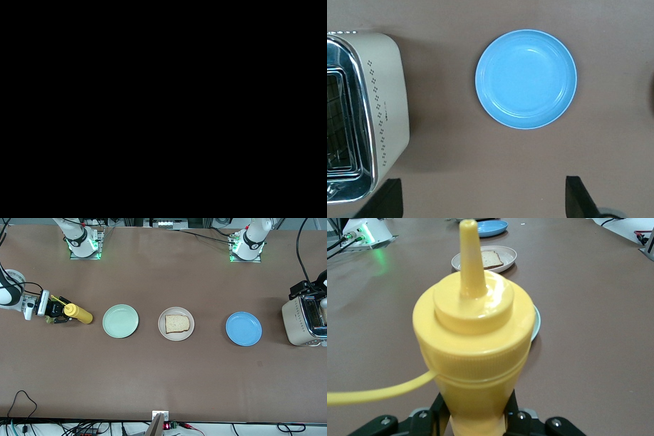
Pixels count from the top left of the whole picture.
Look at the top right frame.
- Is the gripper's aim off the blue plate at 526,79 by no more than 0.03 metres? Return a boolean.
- False
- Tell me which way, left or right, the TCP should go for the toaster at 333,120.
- Left
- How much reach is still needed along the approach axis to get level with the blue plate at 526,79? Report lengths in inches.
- 15.4 inches
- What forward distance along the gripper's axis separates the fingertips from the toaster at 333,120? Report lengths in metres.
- 0.229 metres
